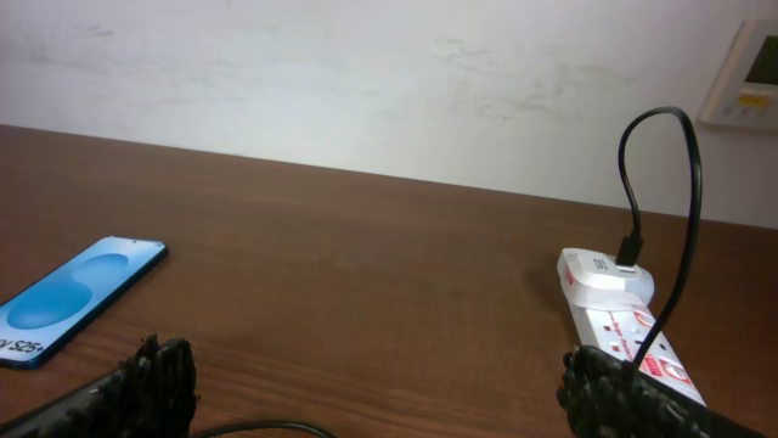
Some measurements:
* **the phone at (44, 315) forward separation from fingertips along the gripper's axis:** 17.8 cm
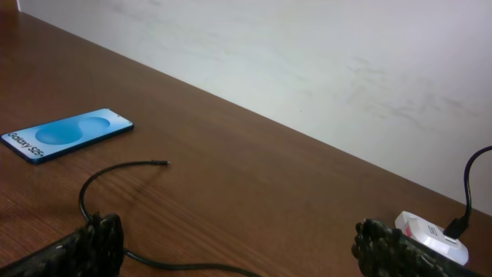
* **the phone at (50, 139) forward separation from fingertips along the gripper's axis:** 24.0 cm
